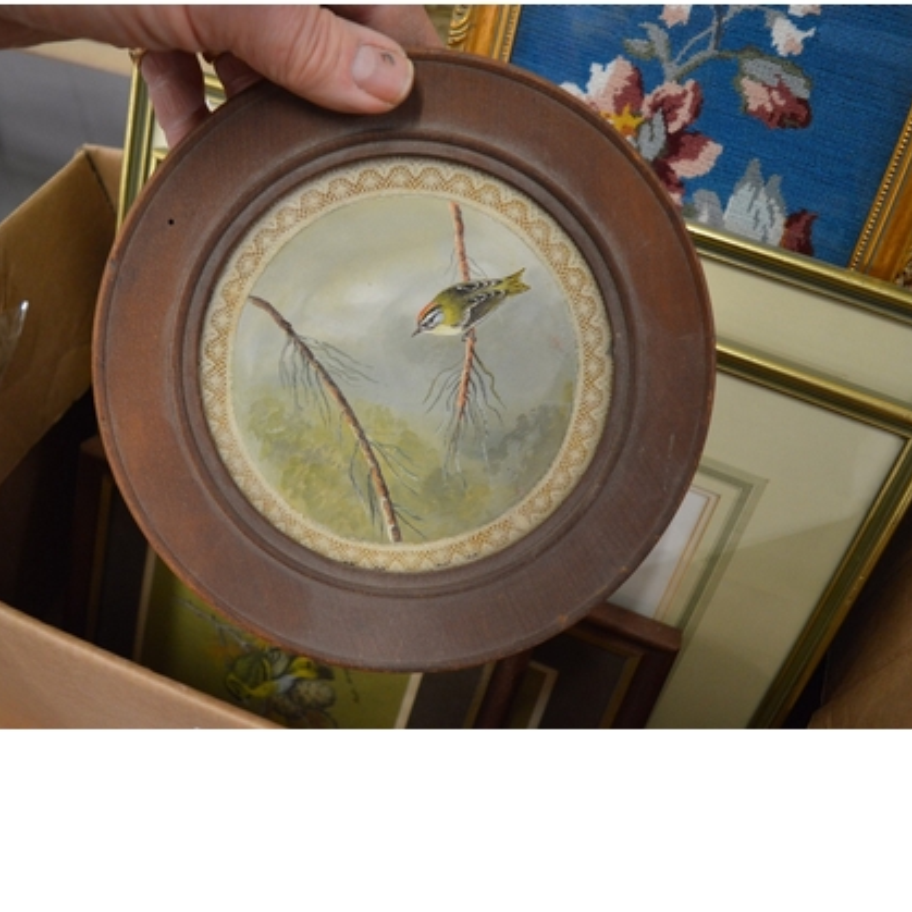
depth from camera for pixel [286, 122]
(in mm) 418
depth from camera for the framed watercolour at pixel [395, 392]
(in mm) 447
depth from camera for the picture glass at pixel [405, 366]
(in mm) 443
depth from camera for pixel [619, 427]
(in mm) 437
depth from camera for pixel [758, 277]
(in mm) 555
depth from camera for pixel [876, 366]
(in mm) 552
